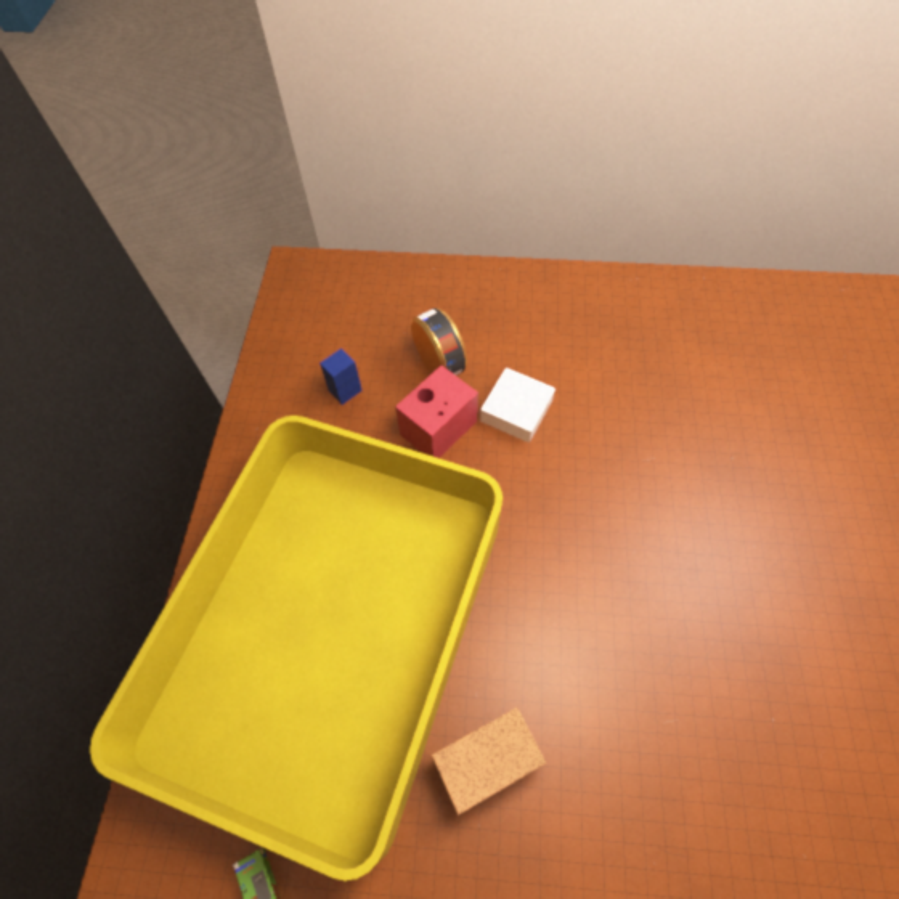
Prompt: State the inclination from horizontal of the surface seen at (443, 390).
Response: approximately 1°

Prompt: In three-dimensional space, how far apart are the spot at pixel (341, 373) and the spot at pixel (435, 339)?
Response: approximately 11.7 centimeters

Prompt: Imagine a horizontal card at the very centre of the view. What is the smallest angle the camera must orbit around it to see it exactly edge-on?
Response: approximately 61°

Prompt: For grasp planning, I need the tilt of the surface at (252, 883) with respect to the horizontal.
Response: approximately 0°

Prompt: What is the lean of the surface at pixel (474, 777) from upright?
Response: approximately 90°

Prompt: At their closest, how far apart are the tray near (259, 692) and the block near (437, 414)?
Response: approximately 2.9 centimeters

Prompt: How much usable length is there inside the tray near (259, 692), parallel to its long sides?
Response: approximately 35.5 centimeters

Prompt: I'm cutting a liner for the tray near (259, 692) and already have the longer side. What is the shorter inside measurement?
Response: approximately 25.2 centimeters

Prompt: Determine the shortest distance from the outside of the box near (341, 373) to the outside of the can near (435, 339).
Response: approximately 8.5 centimeters

